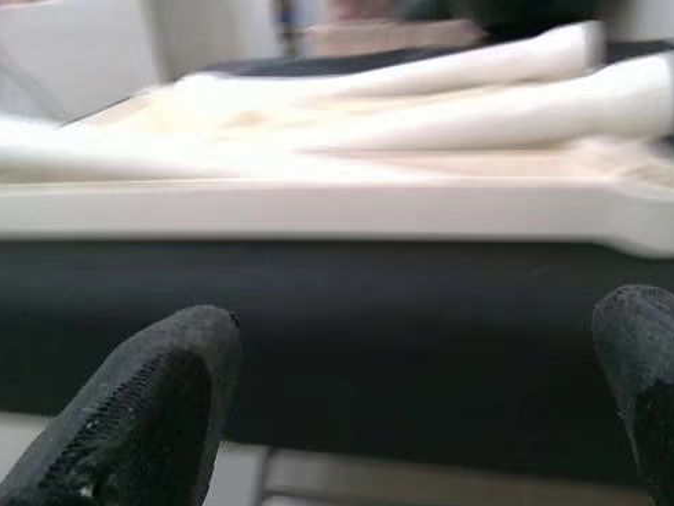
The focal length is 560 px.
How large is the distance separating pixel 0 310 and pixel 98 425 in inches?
12.79

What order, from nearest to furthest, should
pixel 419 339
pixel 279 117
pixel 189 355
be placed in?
pixel 189 355, pixel 419 339, pixel 279 117

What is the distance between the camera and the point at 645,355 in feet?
0.26

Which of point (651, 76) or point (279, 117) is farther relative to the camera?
point (279, 117)

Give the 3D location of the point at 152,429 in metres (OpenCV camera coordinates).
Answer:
(-0.022, 0.021, 0.070)

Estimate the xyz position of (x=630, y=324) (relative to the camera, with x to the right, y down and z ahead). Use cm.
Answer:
(4.6, 1.1, 8.6)

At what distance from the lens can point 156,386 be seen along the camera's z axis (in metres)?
0.07

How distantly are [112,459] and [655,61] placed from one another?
0.37 metres

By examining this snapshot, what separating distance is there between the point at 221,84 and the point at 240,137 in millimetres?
208

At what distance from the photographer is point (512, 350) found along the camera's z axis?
0.824 feet

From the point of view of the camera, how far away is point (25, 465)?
6.4 cm

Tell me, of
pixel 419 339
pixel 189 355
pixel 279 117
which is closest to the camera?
pixel 189 355

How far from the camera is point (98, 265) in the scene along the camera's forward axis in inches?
13.32

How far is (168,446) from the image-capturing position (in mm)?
73

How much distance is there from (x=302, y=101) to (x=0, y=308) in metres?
0.34

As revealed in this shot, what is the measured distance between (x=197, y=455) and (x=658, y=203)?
0.27m

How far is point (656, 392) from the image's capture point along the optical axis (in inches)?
2.97

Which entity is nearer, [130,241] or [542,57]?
[130,241]

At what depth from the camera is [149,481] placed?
0.224 feet

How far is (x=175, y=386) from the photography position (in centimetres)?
7.6

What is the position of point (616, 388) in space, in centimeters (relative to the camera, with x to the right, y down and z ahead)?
(4.6, 2.2, 8.9)

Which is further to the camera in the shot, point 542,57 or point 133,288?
point 542,57

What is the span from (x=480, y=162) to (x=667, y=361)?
291 mm
